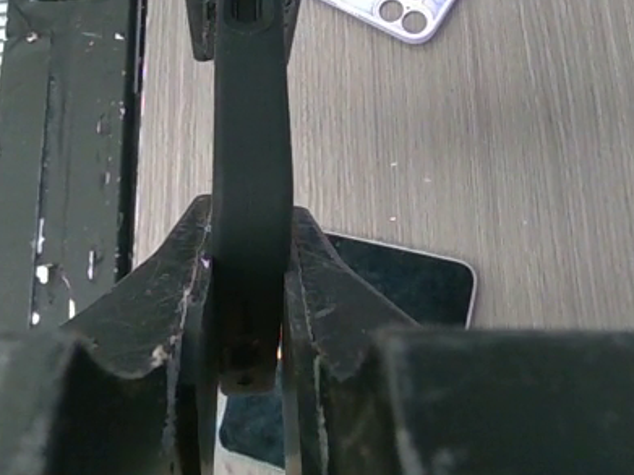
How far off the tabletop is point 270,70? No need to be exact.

It's 334 mm up.

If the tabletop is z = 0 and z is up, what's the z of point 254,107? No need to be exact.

Its height is 336 mm.

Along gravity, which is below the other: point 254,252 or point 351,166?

It's point 351,166.

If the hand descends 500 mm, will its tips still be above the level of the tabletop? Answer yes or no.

no

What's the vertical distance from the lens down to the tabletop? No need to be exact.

It's 443 mm up.

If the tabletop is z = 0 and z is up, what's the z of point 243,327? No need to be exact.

It's 328 mm up.

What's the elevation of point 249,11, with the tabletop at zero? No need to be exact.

Its height is 330 mm.

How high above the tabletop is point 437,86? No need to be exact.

Its height is 0 mm.

